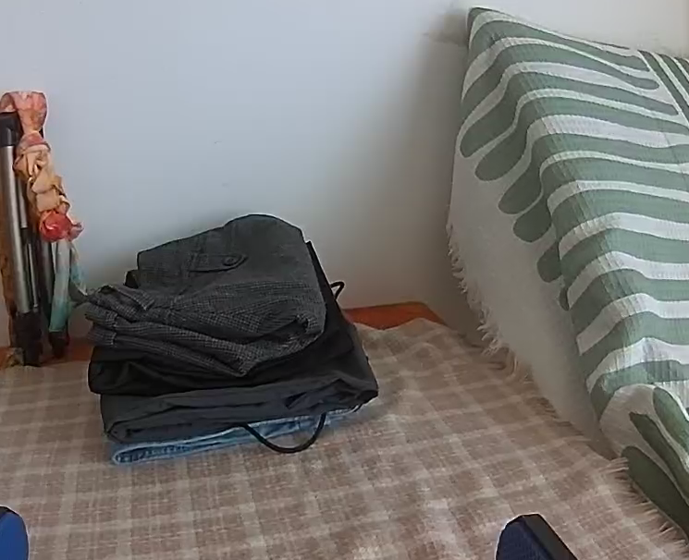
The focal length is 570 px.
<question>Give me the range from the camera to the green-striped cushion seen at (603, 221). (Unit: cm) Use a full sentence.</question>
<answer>The green-striped cushion seen at (603, 221) is at a depth of 55.8 cm.</answer>
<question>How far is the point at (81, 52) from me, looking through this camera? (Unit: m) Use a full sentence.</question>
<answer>The point at (81, 52) is at a depth of 0.583 m.</answer>
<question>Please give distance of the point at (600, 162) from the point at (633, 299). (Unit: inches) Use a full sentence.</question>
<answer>distance from the point at (600, 162) to the point at (633, 299) is roughly 6.7 in</answer>
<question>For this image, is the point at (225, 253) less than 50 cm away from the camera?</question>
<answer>No.</answer>
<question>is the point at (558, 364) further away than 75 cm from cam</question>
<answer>No.</answer>
